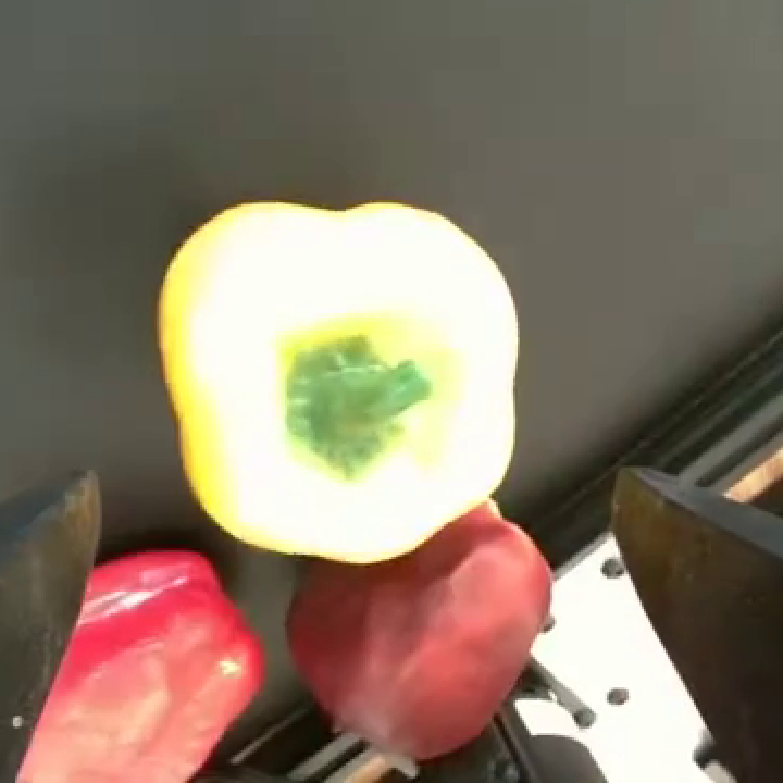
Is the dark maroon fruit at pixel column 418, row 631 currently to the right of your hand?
yes
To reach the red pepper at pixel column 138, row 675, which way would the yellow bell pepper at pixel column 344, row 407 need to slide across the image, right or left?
left
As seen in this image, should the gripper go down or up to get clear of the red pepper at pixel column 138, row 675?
up
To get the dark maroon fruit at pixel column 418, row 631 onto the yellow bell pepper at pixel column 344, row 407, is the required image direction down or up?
up
